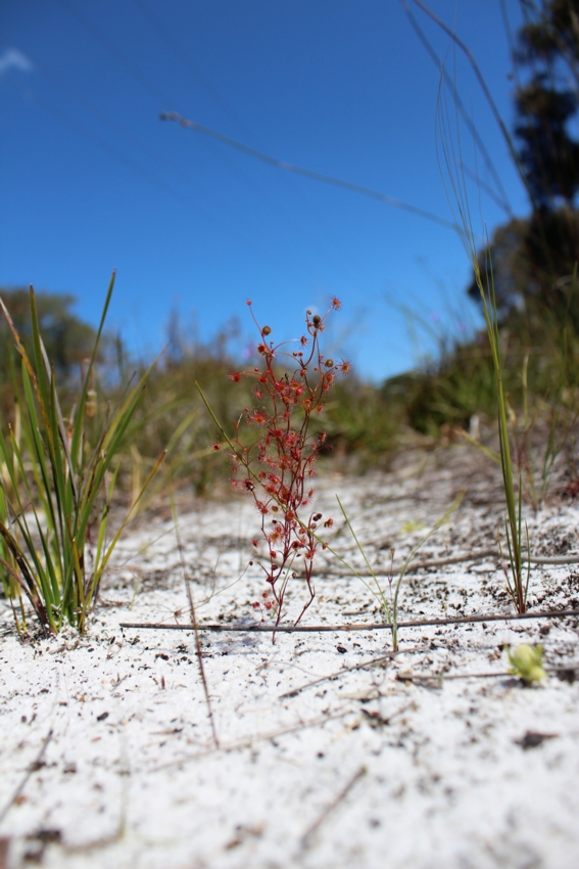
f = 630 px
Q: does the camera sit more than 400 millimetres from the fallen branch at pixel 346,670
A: No
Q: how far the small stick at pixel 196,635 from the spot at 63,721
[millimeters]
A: Roughly 64 millimetres
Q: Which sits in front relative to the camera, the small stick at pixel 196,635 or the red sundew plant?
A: The small stick
